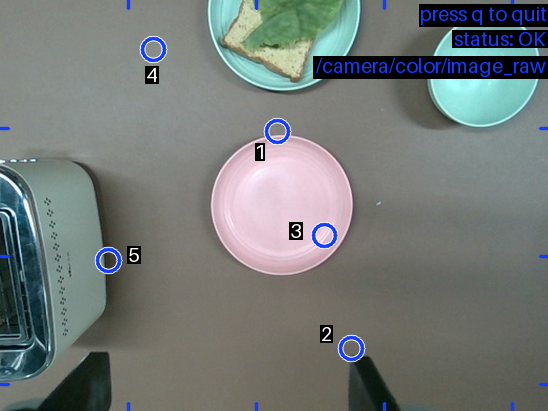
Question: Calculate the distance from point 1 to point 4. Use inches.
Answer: approx. 8 inches

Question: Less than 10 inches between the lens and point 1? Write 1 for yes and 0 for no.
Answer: 0

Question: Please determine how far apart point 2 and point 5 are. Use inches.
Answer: approx. 16 inches

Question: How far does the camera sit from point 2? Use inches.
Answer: approx. 25 inches

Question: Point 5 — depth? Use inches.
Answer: approx. 24 inches

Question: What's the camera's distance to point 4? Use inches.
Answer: approx. 22 inches

